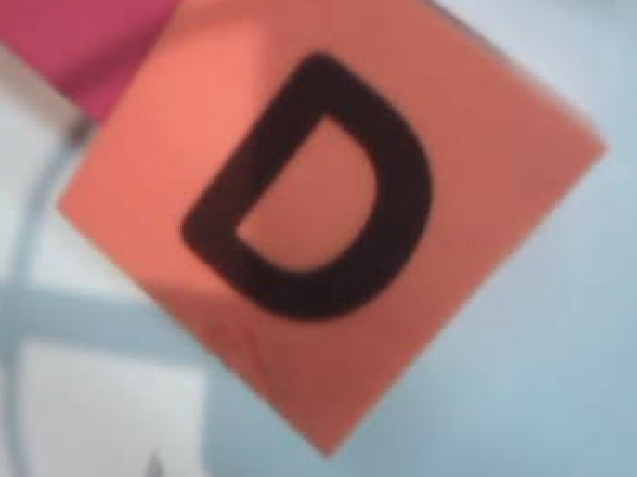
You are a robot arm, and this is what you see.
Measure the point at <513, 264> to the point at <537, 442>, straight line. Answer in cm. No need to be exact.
3 cm
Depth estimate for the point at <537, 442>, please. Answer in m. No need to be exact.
0.16 m
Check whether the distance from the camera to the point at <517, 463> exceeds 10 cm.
Yep
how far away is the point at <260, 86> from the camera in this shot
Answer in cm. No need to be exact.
10 cm
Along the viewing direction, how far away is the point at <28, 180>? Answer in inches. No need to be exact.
7 in
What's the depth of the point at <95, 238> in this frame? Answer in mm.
112 mm
